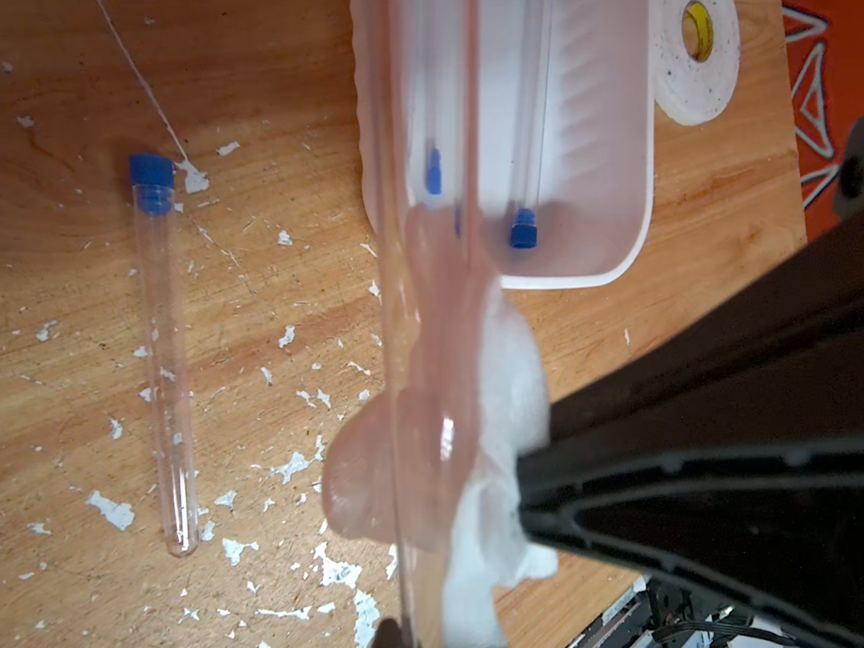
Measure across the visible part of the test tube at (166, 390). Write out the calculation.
Actual size ≈ 16.3 cm
Opposite edges: (149, 154), (178, 556)
Apparent size = sqrt((178 - 149)^2 + (556 - 154)^2) = 403 px
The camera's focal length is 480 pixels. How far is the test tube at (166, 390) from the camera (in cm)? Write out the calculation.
Distance = focal length * actual size / apparent size = 480 * 16.3 / 403 = 19.4 cm
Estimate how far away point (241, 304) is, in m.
0.226
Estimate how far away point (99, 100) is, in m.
0.194
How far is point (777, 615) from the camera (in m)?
0.087
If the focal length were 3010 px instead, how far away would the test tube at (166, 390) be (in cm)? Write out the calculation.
Distance = focal length * actual size / apparent size = 3010 * 16.3 / 403 = 121.7 cm
